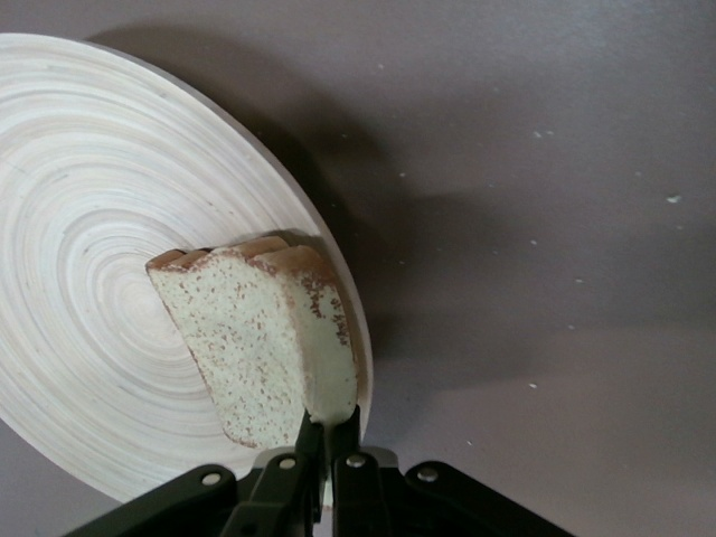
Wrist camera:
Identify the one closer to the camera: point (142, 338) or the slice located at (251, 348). the slice located at (251, 348)
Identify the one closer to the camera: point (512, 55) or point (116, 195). point (512, 55)
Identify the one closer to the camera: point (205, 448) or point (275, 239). point (275, 239)
